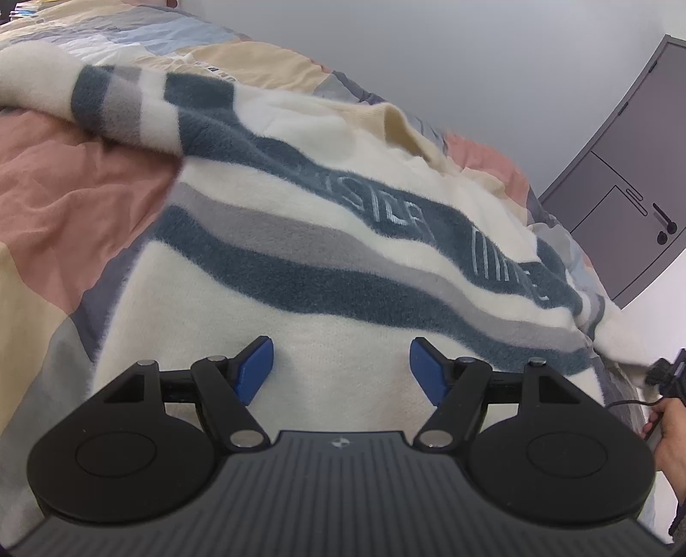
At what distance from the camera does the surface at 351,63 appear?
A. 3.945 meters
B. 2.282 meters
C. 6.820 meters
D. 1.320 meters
D. 1.320 meters
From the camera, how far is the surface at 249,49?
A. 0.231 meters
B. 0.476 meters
B. 0.476 meters
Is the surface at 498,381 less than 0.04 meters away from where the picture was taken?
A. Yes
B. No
B. No
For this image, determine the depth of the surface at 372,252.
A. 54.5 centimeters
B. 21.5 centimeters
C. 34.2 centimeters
B. 21.5 centimeters
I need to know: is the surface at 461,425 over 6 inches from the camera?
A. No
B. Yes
A. No
